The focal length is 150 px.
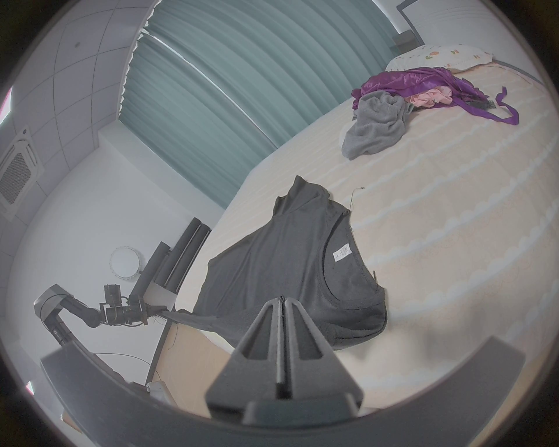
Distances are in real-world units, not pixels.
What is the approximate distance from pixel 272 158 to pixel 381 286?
121.4 cm

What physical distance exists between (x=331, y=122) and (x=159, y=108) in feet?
6.982

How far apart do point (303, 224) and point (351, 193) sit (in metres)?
0.131

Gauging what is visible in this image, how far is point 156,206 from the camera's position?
1.942m

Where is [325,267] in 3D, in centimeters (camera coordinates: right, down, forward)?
(7.9, 7.6, 24.7)

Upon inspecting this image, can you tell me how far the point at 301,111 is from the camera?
1200 mm

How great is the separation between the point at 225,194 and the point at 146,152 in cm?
161.6

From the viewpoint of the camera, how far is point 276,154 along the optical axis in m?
1.213

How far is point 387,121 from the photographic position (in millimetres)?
269

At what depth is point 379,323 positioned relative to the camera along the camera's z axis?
13.3 cm

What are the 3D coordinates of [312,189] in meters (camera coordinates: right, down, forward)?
(0.095, -0.096, 0.419)

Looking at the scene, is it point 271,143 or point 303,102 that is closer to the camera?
point 303,102

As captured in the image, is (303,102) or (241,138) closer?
(303,102)

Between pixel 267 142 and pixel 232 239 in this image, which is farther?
pixel 267 142

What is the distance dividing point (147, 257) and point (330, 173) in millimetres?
2546

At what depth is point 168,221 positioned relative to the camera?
6.686ft

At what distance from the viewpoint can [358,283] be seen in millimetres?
182

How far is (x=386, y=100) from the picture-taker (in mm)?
254

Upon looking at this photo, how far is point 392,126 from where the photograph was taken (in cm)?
27.0

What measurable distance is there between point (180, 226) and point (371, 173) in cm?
258.1

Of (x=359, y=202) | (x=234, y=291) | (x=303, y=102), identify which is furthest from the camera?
(x=303, y=102)

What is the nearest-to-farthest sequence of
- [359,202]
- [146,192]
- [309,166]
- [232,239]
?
[359,202] → [309,166] → [232,239] → [146,192]

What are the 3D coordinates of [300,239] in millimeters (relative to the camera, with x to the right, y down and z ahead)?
(48, 35, 335)
